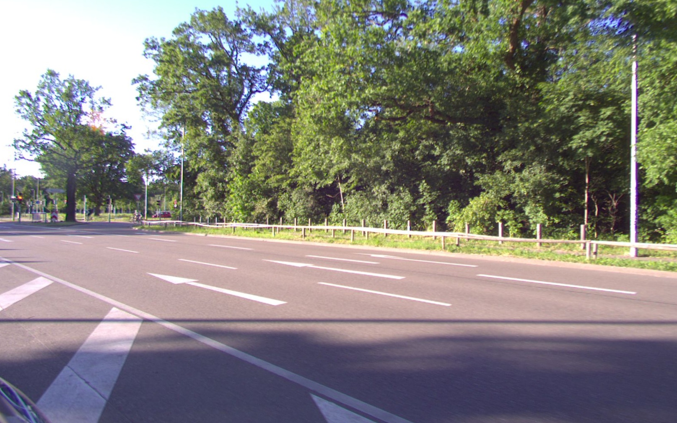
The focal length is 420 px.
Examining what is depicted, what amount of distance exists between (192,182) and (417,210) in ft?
97.6

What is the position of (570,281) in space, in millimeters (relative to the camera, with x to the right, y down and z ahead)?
(4922, 1437, 8685)

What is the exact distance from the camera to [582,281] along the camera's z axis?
8.76 m

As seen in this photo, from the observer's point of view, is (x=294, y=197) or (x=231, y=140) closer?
(x=294, y=197)

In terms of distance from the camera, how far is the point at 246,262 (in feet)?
38.8

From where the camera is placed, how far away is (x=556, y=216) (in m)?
18.1

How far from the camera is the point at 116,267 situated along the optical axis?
11.1m

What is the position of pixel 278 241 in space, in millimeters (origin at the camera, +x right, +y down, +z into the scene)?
(-2936, 1436, 20769)

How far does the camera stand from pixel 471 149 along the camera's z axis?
22.8 meters

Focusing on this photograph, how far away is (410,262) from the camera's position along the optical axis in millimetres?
11975

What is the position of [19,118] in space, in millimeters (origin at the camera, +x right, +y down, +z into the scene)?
(-36328, -10290, 49245)

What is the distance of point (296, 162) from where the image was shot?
31.3 metres

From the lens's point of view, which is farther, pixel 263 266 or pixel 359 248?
pixel 359 248

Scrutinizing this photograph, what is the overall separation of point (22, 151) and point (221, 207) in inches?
1039

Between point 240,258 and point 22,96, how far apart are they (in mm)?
49187

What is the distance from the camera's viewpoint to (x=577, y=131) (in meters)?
16.4

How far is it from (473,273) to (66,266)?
1053cm

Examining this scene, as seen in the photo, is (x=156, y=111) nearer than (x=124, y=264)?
No

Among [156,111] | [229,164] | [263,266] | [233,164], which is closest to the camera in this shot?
[263,266]

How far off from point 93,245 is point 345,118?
51.7 feet

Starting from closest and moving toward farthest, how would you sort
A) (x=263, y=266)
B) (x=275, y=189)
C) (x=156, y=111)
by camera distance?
(x=263, y=266) < (x=275, y=189) < (x=156, y=111)

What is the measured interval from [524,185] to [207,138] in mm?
30537

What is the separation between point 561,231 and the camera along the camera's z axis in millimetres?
18061
